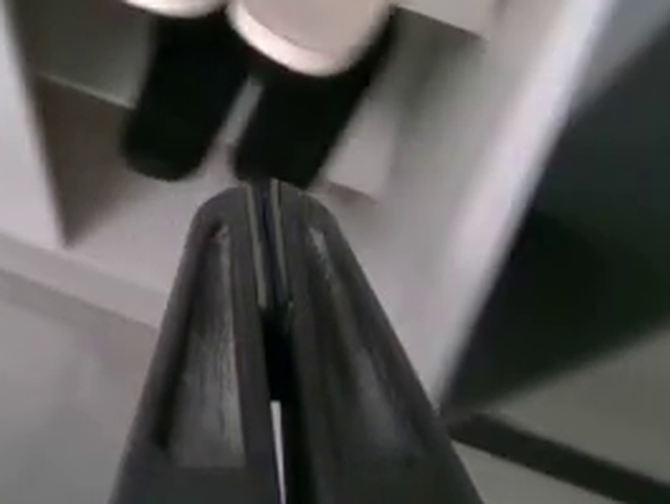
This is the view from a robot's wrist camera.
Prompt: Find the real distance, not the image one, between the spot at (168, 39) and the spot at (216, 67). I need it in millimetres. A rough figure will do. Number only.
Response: 45

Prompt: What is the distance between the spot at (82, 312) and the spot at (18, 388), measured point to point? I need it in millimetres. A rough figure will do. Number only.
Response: 127

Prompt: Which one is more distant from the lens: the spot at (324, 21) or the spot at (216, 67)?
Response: spot at (216, 67)

